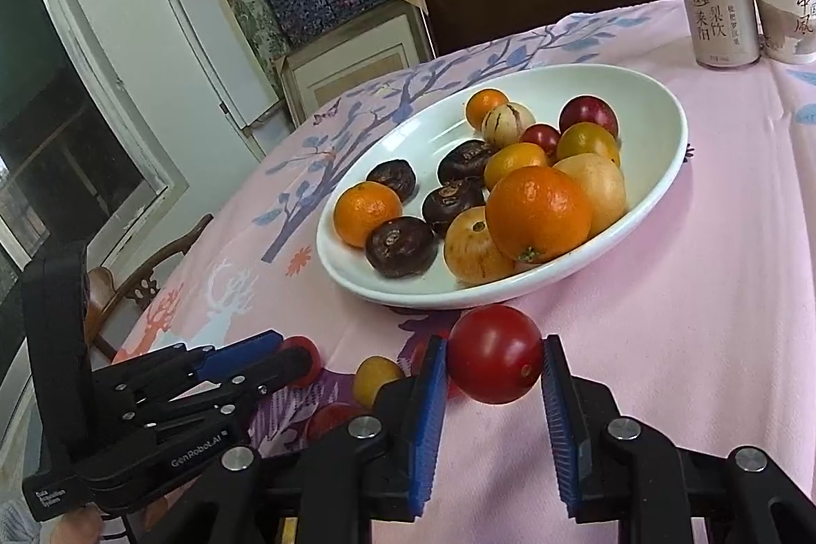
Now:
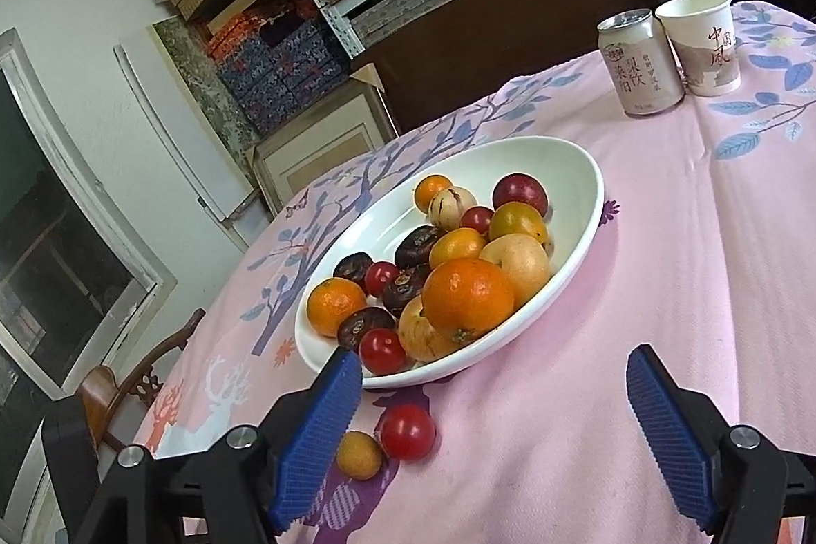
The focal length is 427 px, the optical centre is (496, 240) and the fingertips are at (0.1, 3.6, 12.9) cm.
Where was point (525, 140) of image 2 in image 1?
[595, 67]
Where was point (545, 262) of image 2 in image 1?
[623, 190]
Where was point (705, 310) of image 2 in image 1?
[789, 273]
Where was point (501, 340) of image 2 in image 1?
[569, 269]
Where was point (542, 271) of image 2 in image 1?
[620, 199]
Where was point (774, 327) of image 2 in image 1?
out of view
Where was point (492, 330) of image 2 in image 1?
[564, 255]
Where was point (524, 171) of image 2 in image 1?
[596, 95]
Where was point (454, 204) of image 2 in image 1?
[512, 121]
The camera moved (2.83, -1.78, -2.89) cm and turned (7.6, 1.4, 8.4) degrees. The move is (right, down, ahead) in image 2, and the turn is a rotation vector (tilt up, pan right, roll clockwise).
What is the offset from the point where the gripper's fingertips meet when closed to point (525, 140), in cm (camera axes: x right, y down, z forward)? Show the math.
Same point in image 1: (595, 67)
Lens distortion: too large to triangulate
Depth ≈ 36.4 cm
Right of the camera ≈ 2.5 cm
Down from the camera ≈ -8.7 cm
Offset = (right, down, depth) - fingertips = (2.5, -8.7, 36.4) - (0.1, 3.6, 12.9) = (2.4, -12.3, 23.5) cm
Between the fingers? no
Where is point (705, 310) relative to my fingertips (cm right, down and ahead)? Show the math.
Same point in image 1: (789, 273)
Lens distortion: too large to triangulate
Depth ≈ 19.1 cm
Right of the camera ≈ 10.4 cm
Down from the camera ≈ 3.5 cm
Offset = (right, down, depth) - fingertips = (10.4, 3.5, 19.1) - (0.1, 3.6, 12.9) = (10.3, -0.1, 6.2) cm
Between the fingers? no
